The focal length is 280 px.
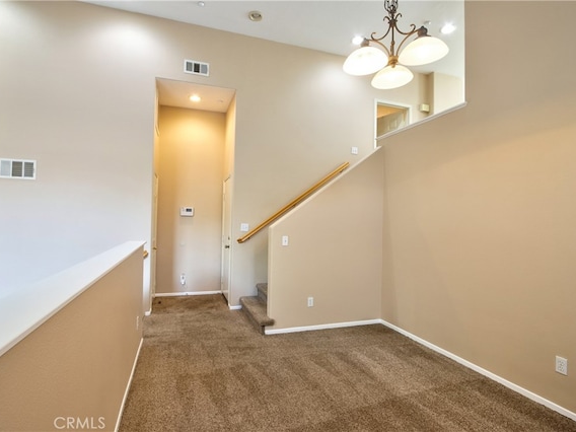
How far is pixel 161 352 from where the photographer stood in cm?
307

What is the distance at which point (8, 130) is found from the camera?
12.2 ft

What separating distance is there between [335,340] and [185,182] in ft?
12.6

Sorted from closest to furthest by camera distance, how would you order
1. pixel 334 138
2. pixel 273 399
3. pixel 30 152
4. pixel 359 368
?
pixel 273 399, pixel 359 368, pixel 30 152, pixel 334 138

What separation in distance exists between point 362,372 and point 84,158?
451 cm

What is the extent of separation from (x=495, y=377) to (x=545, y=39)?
2.95 m

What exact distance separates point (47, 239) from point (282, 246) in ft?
10.7

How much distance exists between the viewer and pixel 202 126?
546cm

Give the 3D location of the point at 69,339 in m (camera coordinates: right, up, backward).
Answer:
(-0.89, -0.50, -1.13)

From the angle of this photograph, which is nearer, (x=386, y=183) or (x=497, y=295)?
(x=497, y=295)

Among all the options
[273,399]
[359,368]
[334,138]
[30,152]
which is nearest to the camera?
[273,399]

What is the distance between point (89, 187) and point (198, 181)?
5.98ft

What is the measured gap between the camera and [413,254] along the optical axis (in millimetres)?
3551

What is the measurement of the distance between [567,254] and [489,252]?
0.58 m

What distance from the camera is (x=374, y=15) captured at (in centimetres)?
430

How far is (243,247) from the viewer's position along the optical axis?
15.1 feet

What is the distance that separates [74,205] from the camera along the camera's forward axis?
3940 mm

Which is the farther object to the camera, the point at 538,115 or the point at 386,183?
the point at 386,183

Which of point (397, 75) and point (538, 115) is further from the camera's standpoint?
point (397, 75)

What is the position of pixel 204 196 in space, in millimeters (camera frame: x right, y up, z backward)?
(-1641, 387, -5475)

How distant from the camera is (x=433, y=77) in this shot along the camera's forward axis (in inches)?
231

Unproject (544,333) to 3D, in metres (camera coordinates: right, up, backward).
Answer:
(2.07, -0.95, -2.29)

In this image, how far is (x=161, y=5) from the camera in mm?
4036
